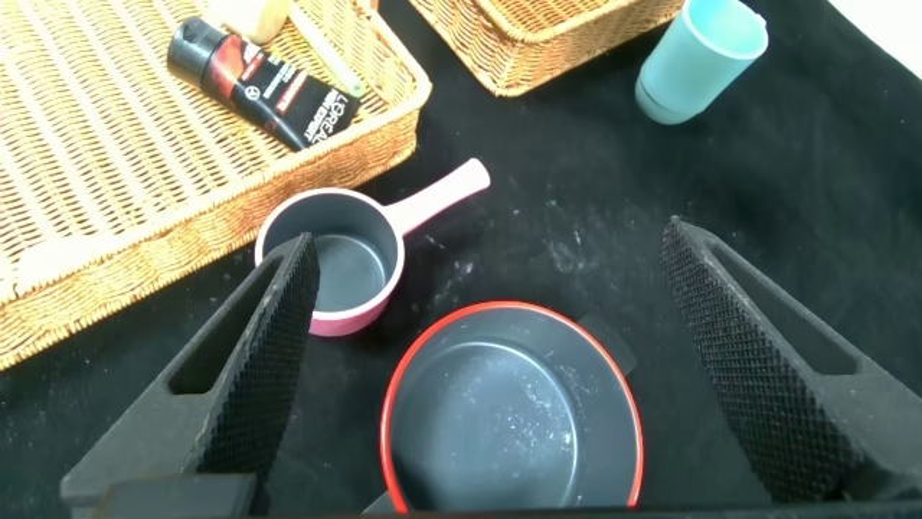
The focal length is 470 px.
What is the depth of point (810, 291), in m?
0.415
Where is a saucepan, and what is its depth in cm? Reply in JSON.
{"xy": [360, 228], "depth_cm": 32.8}
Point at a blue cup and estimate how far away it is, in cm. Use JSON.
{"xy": [725, 22], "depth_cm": 42.3}
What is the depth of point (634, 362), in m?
0.285
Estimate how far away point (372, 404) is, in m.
0.300
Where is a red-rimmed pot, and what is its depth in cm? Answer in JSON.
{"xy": [510, 420], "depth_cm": 31.4}
